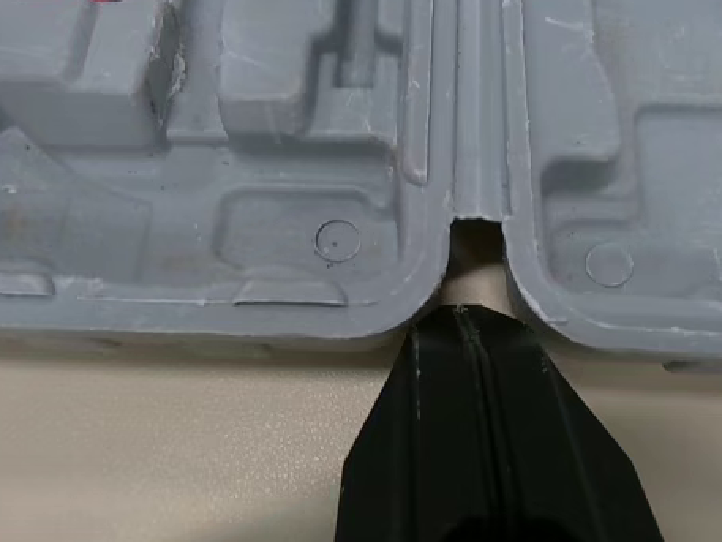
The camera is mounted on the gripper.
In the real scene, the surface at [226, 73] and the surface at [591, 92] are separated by 59 mm, point to point.
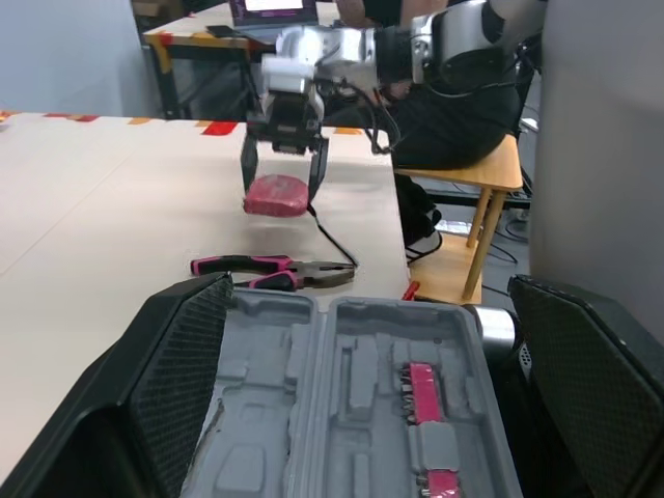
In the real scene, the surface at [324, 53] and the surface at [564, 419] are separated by 399 mm, point to point.
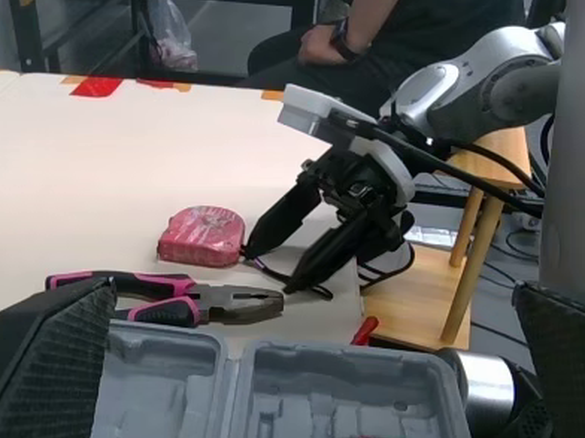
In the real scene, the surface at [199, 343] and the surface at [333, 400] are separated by 83 mm, point to point.
